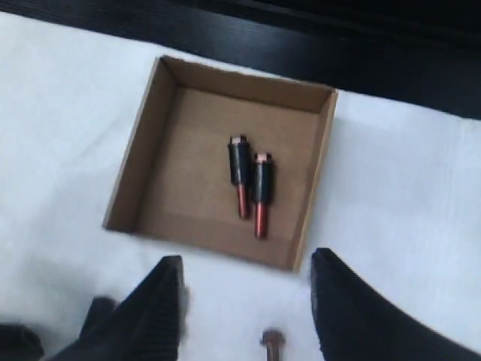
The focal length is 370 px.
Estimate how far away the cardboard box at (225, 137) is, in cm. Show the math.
Actual size ≈ 14.0 cm
Edge pixels: (201, 246), (240, 74)
Apparent size = √((240 − 201)² + (246 − 74)²) = 176 px
Distance = focal length × actual size ÷ apparent size = 370 × 14.0 ÷ 176 = 29.4 cm
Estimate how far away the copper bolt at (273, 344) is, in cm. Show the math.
Actual size ≈ 1.6 cm
Edge pixels: (262, 344), (283, 344)
Apparent size = 283 − 262 = 21 px
Distance = focal length × actual size ÷ apparent size = 370 × 1.6 ÷ 21 = 28.2 cm
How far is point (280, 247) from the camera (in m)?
0.296
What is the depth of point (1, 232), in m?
0.297
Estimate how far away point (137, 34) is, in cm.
33.1
